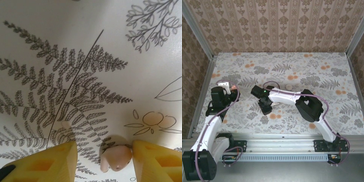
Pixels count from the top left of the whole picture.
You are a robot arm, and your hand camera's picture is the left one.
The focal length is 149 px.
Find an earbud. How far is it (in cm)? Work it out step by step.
Pixel: (116, 157)
Endpoints: (115, 146), (116, 171)
Apparent size = √((116 - 115)² + (171 - 146)²) = 25 px
Actual size ≈ 1.4 cm
Distance = focal length · actual size / apparent size = 149 · 1.4 / 25 = 8.3 cm
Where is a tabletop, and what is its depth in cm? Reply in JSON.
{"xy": [151, 57], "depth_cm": 5.8}
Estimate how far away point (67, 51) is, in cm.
6.0
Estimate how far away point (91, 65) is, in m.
0.063
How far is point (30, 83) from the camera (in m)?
0.071
